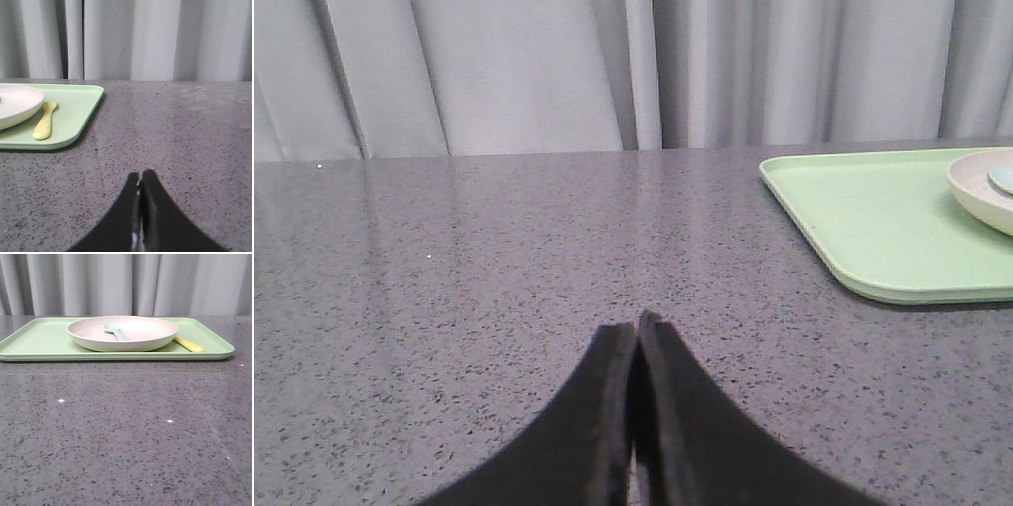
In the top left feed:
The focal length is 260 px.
From the camera, how far is the point at x=9, y=244?
A: 0.207 metres
B: 0.123 metres
Answer: A
What's the depth of the plate @ x=10, y=108 in this frame?
A: 0.212 metres
B: 0.463 metres
Answer: B
Seen from the camera, which is farther off, the tray @ x=79, y=112 or the point at x=208, y=133?
A: the point at x=208, y=133
B: the tray @ x=79, y=112
Answer: B
From the camera's point of view, how much farther is the point at x=224, y=88 than the point at x=185, y=152?
A: 0.258 metres
B: 0.124 metres
C: 0.028 metres
D: 0.059 metres
Answer: A
What's the camera depth reading for the point at x=239, y=117?
A: 1.543 metres
B: 0.427 metres
C: 2.931 metres
D: 0.812 metres
Answer: B
